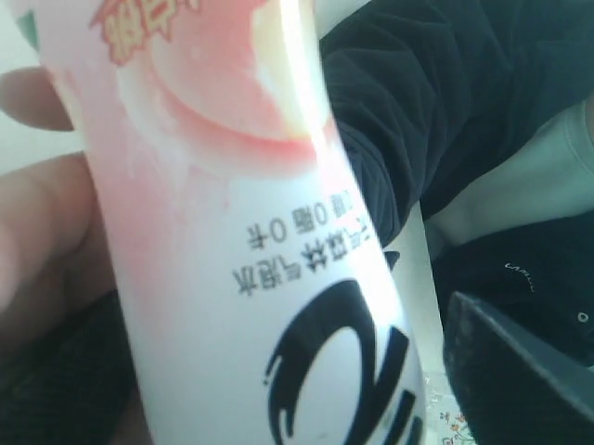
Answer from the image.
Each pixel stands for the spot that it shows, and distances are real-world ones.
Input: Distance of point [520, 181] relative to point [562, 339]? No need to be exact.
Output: around 20 centimetres
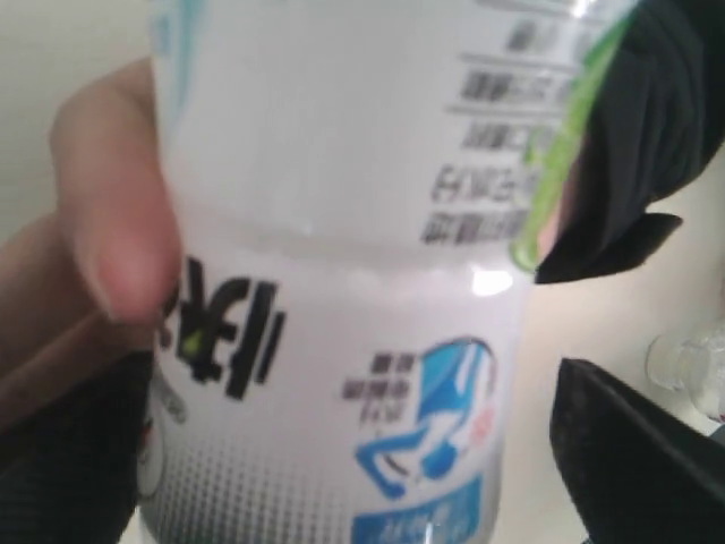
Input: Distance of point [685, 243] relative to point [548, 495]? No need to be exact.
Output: around 20 centimetres
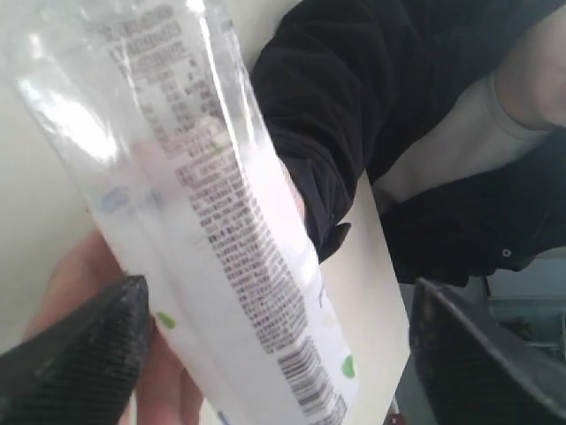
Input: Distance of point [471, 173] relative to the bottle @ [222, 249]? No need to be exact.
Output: around 59 centimetres
